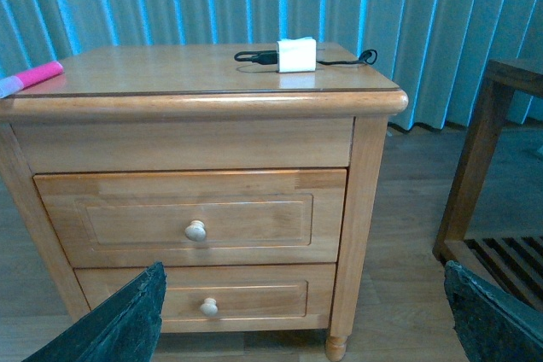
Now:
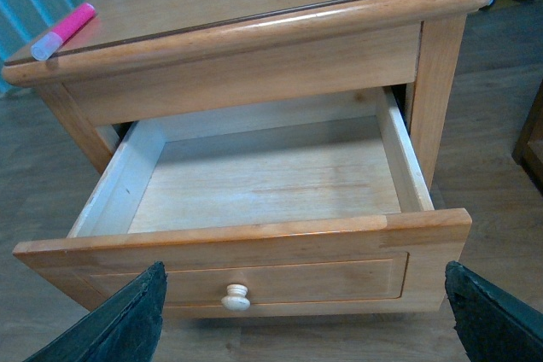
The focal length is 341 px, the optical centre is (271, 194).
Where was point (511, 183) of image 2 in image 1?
[433, 277]
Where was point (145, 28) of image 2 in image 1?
[110, 88]
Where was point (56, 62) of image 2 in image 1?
[11, 103]
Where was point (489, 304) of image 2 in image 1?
on the gripper
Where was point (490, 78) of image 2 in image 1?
[412, 186]
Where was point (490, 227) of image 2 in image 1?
[417, 317]
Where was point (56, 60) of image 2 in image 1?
[12, 100]
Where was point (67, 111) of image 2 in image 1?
[7, 153]
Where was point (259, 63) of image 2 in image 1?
[213, 132]
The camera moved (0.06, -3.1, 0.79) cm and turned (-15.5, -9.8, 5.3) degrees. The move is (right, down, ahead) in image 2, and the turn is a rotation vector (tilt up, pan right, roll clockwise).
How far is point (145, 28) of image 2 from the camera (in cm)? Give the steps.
Same point in image 1: (110, 88)
Lens distortion: small
With the camera's turn undone = (110, 88) rotated by (15.5, 9.8, -5.3) degrees = (148, 1)
Parallax in y = 1 - 28 = -27 px
Pixels from centre = 1 - 194 = -193 px
Depth = (focal length * move down - pixels from centre * move ahead) / parallax = (341 * (-3.1) - (-193) * 0.79) / (-27) = (-1057.1 - (-152.47)) / (-27) = -904.63 / (-27) = 33.5 cm
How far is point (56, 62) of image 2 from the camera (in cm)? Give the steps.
Same point in image 1: (11, 103)
Lens distortion: small
With the camera's turn undone = (11, 103) rotated by (15.5, 9.8, -5.3) degrees = (62, 34)
Parallax in y = 34 - 62 = -28 px
Pixels from centre = 34 - 194 = -160 px
Depth = (focal length * move down - pixels from centre * move ahead) / parallax = (341 * (-3.1) - (-160) * 0.79) / (-28) = (-1057.1 - (-126.4)) / (-28) = -930.7 / (-28) = 33.2 cm
